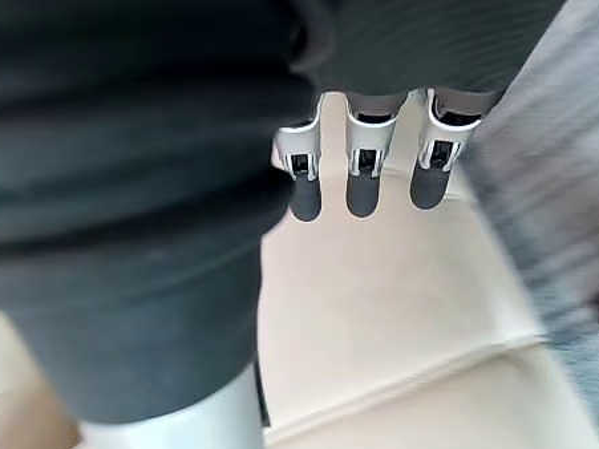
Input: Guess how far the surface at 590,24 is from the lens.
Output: The camera is 51.0 centimetres from the surface at 590,24.
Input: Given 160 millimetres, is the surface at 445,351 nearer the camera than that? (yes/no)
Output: No.
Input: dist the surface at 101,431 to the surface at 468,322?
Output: My estimate is 38.6 centimetres.
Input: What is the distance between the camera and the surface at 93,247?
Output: About 5.3 centimetres from the camera.
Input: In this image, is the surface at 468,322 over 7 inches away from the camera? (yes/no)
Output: Yes.
